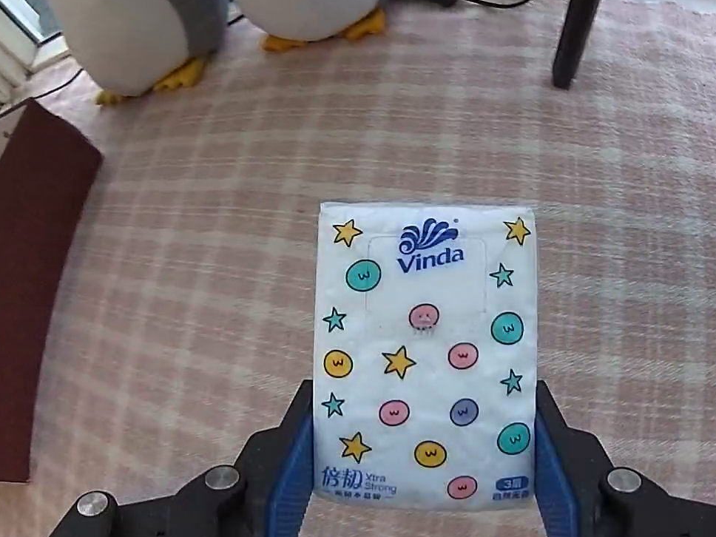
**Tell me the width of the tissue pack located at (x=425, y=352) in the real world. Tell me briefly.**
About 0.051 m.

